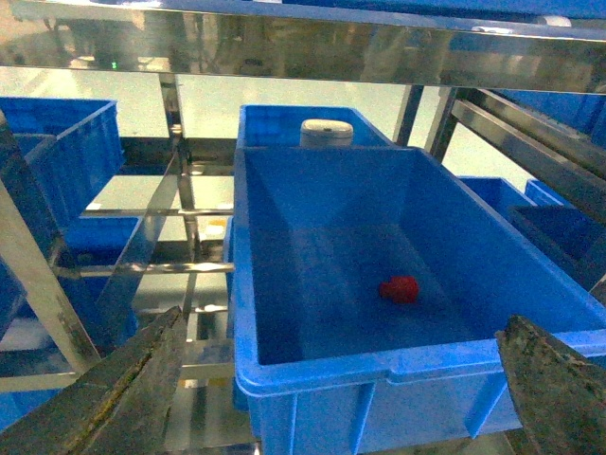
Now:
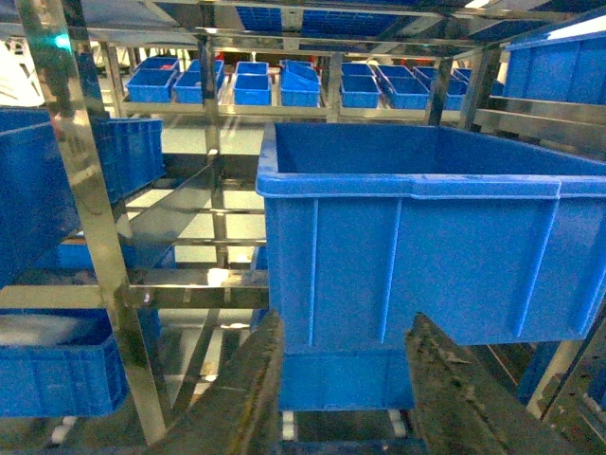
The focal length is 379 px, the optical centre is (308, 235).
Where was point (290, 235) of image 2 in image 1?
[270, 408]
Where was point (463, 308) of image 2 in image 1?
[425, 427]
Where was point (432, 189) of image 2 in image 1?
[406, 376]
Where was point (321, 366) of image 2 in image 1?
hidden
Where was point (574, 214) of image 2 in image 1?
hidden
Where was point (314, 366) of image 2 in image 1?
hidden
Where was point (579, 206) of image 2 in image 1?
hidden
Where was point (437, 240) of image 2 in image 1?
[407, 396]
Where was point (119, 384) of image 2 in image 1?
hidden
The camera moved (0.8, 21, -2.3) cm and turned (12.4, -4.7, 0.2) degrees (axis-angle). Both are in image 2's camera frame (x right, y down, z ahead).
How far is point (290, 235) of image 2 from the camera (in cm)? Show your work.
Match in image 1: (270, 408)
Lens distortion: small
Without the rotation = (270, 408) rotated by (-12.4, 4.7, -0.2) degrees = (299, 519)
Disparity in y = 519 − 235 = 284 px
Pixels from centre = 519 − 235 = 284 px
Depth = (focal length × move down − pixels from centre × move ahead) / disparity = (379 × 21 − 284 × (-2.3)) / 284 = (7959 − (-653.2)) / 284 = 8612.2 / 284 = 30.3 cm
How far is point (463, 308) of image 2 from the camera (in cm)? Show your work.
Match in image 1: (425, 427)
Lens distortion: small
Without the rotation = (425, 427) rotated by (-12.4, 4.7, -0.2) degrees = (483, 553)
Disparity in y = 553 − 308 = 245 px
Pixels from centre = 553 − 235 = 318 px
Depth = (focal length × move down − pixels from centre × move ahead) / disparity = (379 × 21 − 318 × (-2.3)) / 245 = (7959 − (-731.4)) / 245 = 8690.4 / 245 = 35.5 cm
